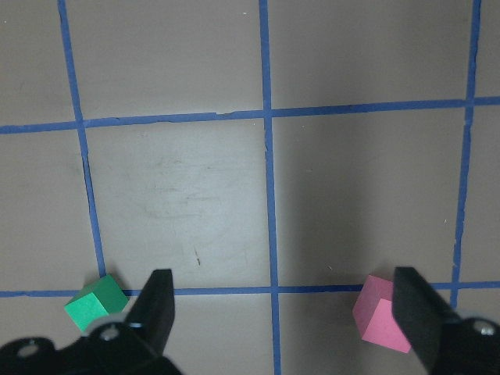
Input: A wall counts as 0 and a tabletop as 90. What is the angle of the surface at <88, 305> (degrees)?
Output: 88
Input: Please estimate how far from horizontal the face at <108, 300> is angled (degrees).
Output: 89
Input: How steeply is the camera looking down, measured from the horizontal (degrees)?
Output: 76
